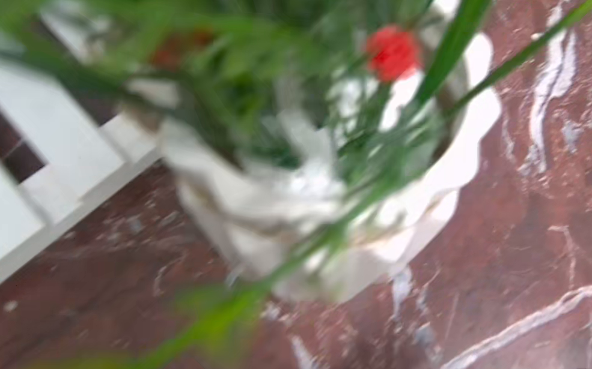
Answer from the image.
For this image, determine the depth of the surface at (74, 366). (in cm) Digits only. 15.3
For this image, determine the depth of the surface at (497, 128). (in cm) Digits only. 17.9
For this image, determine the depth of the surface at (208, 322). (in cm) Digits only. 15.4
